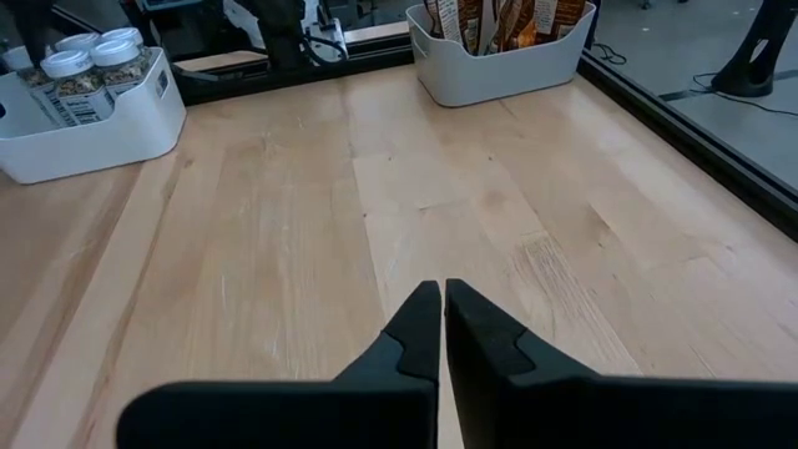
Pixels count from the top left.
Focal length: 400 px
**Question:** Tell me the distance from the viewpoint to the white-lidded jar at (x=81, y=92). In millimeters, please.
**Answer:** 428

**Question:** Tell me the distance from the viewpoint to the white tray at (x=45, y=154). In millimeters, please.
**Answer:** 421

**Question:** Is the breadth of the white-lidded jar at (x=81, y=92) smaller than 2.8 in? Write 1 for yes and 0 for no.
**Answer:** 1

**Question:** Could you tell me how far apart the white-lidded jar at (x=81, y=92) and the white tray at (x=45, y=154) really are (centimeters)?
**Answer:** 7.5

